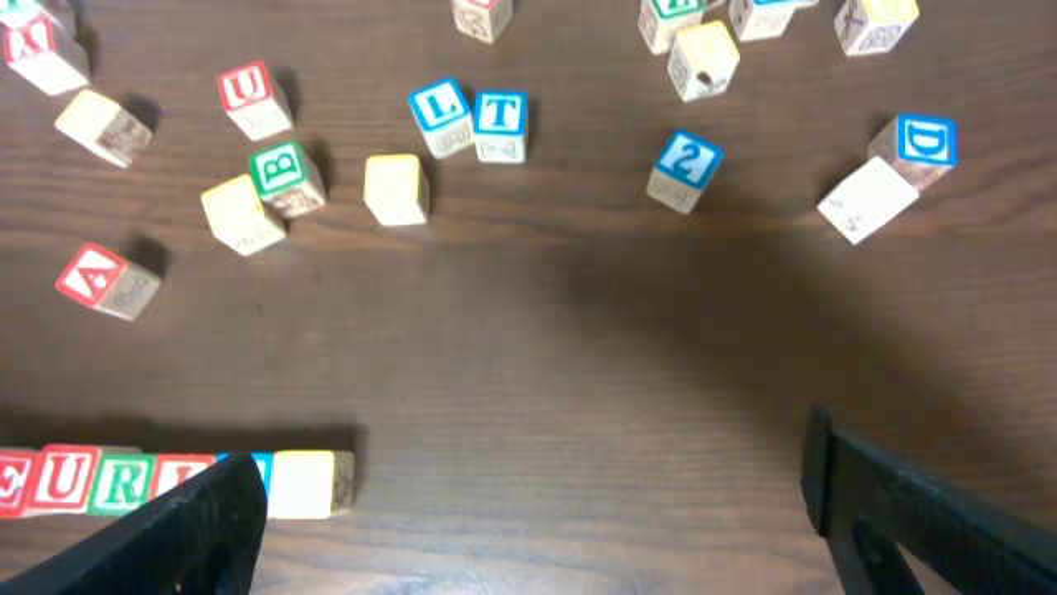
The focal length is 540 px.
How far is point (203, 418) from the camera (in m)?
0.29
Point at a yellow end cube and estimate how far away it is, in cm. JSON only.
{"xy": [306, 485], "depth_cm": 25.3}
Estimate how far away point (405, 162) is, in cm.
30.1
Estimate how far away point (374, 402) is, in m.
0.29
